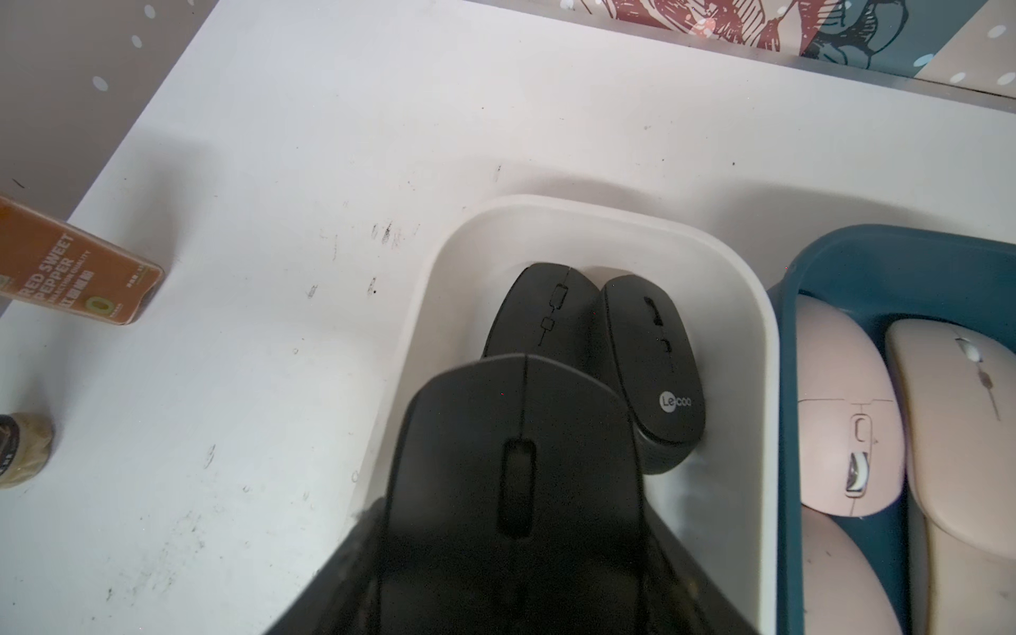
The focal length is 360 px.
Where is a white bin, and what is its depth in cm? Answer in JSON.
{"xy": [714, 497], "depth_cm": 16.1}
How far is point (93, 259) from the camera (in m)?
0.20
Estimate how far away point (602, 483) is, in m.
0.07
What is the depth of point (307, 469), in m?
0.21
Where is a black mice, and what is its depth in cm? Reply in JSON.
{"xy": [640, 349], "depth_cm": 17.5}
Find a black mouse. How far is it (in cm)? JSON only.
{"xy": [541, 323], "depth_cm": 19.4}
